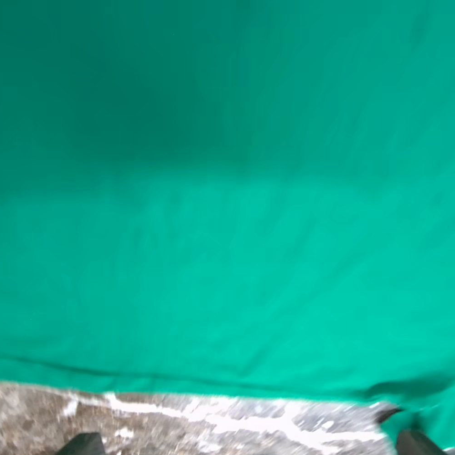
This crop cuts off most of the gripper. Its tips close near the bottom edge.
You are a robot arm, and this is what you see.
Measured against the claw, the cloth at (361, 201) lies right.
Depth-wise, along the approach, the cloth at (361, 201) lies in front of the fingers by 0.135m.
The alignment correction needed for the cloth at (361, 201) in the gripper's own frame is 0.074m right and 0.037m up.
